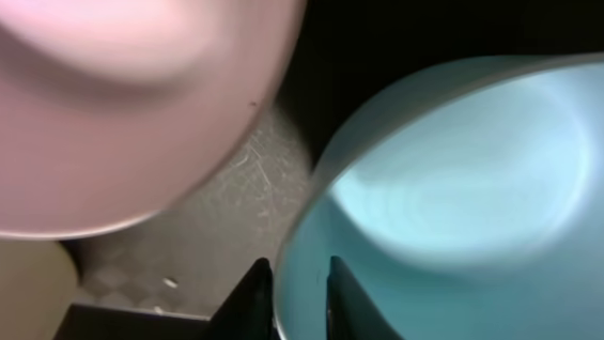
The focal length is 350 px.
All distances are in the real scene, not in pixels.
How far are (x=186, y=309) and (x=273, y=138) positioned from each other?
0.330 ft

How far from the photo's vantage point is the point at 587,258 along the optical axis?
13.0 cm

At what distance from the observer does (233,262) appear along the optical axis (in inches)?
5.85

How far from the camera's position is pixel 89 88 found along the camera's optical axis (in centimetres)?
10.5

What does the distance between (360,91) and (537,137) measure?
0.205 feet

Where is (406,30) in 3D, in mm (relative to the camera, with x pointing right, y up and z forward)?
(31, 41, 101)

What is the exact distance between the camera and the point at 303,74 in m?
0.107

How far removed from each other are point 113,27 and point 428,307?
0.480 feet

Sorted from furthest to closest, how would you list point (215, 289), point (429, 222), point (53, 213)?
point (215, 289)
point (429, 222)
point (53, 213)

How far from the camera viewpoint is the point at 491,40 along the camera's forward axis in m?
0.102

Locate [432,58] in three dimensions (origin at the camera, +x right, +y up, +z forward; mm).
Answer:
(40, 34, 105)

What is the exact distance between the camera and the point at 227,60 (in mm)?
98

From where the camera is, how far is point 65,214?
0.082 meters

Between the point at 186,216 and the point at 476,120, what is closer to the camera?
the point at 476,120

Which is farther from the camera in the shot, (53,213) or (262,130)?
(262,130)

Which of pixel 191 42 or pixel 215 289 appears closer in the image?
pixel 191 42

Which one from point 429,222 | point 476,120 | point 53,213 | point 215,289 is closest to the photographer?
point 53,213

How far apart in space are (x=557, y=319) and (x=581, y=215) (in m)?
0.040

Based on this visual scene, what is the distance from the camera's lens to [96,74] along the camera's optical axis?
0.105 m

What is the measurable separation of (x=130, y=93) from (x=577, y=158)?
0.498 feet

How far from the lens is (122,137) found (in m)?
0.100

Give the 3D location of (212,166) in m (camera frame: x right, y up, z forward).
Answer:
(-0.018, 0.001, 0.070)

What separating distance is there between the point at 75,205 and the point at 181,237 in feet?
0.203
